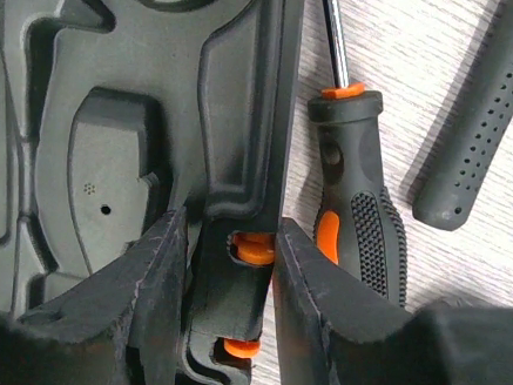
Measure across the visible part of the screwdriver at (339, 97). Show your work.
Real span: about 2.3 cm
Endpoints: (308, 103), (379, 91)
Span in the image = sqrt((379 - 308)^2 + (103 - 91)^2) = 72 px
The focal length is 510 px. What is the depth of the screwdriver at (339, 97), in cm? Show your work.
Depth = focal length * real span / span in the image = 510 * 2.3 / 72 = 16.3 cm
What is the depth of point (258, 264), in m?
0.133
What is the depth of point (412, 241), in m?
0.202
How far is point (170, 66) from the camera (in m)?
0.148
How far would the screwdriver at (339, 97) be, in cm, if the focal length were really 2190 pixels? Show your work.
Depth = focal length * real span / span in the image = 2190 * 2.3 / 72 = 70.0 cm
